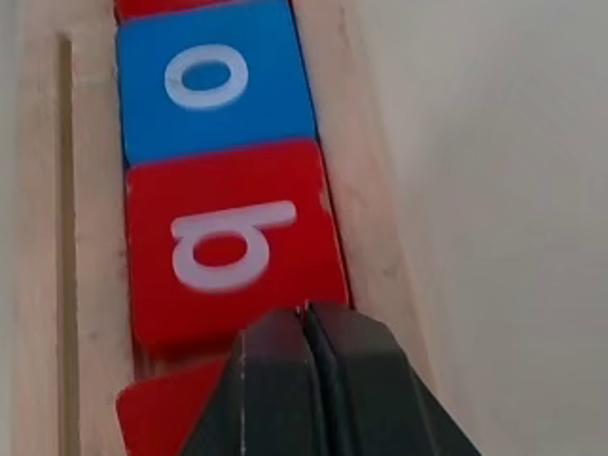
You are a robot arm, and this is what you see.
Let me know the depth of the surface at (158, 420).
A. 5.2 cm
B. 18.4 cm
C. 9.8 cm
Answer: C
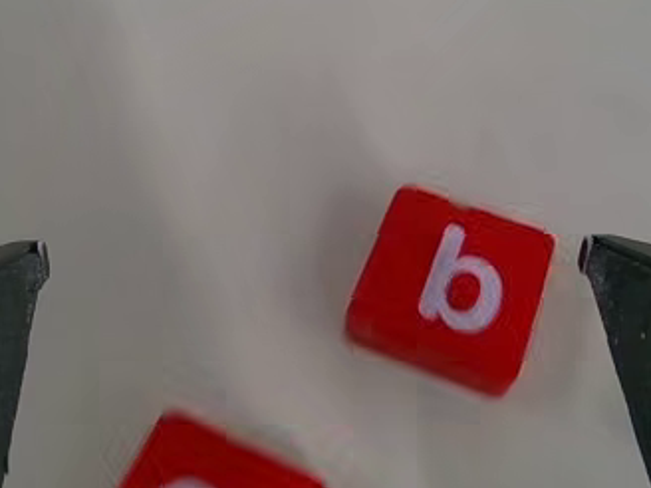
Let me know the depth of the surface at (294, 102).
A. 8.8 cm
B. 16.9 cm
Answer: B
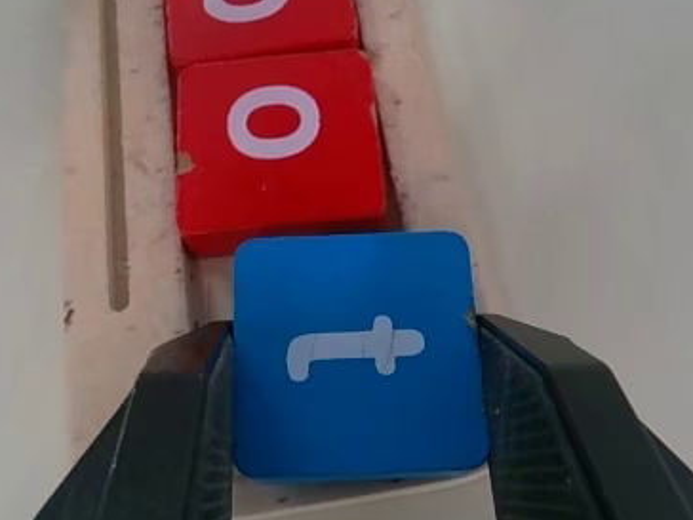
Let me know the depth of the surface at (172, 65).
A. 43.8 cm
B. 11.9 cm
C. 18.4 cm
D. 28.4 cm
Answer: B
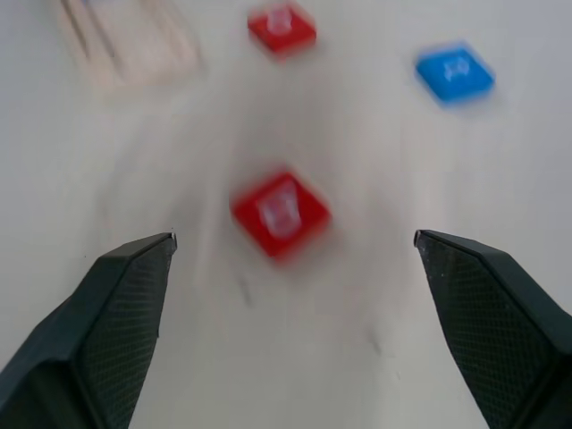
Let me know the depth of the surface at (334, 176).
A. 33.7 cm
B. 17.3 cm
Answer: B
